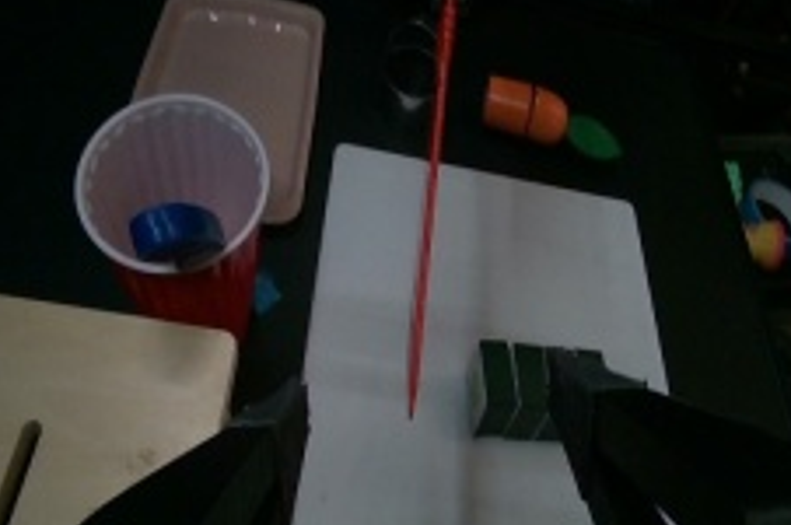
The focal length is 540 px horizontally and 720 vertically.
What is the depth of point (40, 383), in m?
0.22
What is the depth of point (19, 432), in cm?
21.3
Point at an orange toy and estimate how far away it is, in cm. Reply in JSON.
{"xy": [530, 106], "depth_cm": 46.5}
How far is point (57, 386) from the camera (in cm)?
22.2
